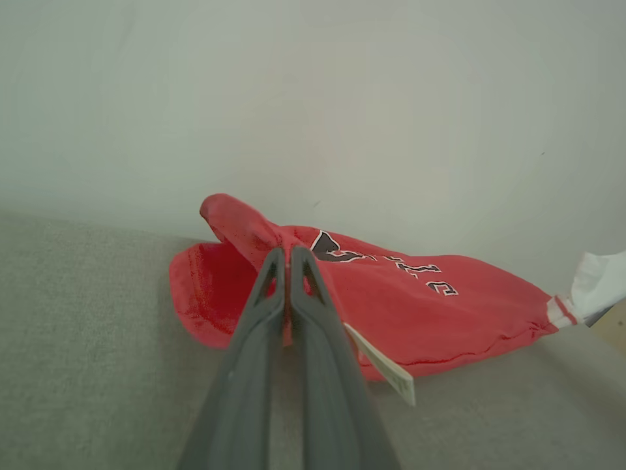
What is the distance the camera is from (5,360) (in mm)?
122

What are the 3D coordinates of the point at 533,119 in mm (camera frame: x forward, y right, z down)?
(550, 361, -190)

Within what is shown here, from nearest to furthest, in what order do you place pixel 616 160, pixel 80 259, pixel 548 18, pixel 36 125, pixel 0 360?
1. pixel 0 360
2. pixel 80 259
3. pixel 36 125
4. pixel 548 18
5. pixel 616 160

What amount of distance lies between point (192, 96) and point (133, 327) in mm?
274

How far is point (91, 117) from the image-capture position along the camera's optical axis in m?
0.317

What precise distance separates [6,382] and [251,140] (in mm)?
336

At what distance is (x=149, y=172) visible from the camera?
36.5cm

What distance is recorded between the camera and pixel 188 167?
380 mm

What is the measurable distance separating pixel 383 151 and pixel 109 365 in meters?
0.428

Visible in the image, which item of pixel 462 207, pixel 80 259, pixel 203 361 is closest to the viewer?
pixel 203 361

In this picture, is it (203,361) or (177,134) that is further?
(177,134)

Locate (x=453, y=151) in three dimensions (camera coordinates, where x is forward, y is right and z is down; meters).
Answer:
(0.521, 0.219, -0.130)

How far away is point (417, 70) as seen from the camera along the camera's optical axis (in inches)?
16.97

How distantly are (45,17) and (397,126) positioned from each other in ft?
1.363

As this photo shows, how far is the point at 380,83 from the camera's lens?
421mm

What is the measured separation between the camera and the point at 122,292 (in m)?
0.192

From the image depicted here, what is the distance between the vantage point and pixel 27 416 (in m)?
0.108

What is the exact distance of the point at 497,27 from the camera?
1.454 ft

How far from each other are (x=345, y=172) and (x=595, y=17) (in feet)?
1.460

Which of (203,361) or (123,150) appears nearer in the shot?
(203,361)

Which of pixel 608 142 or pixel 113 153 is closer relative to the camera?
pixel 113 153

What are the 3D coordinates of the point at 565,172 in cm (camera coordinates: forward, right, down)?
(64.6, 48.6, -12.0)

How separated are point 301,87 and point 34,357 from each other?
0.365 metres
